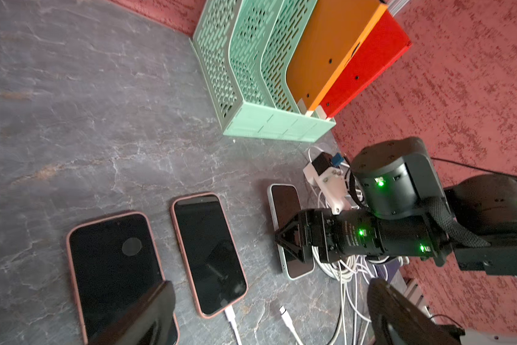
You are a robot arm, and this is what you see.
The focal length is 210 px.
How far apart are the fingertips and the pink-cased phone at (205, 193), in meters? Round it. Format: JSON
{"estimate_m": 0.25}
